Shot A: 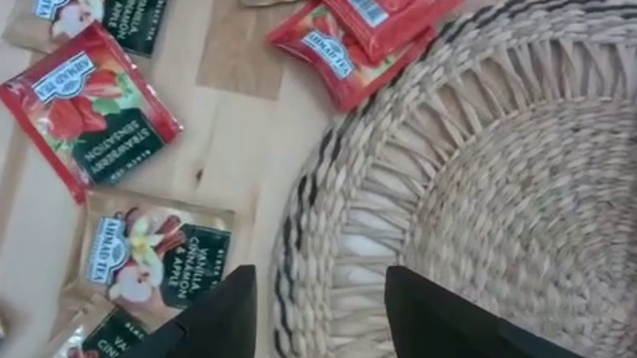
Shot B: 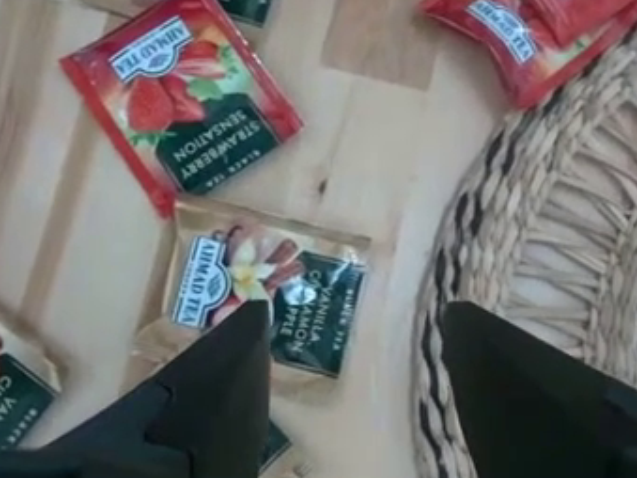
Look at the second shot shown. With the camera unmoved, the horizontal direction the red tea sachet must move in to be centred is right.
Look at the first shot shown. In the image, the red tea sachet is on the left.
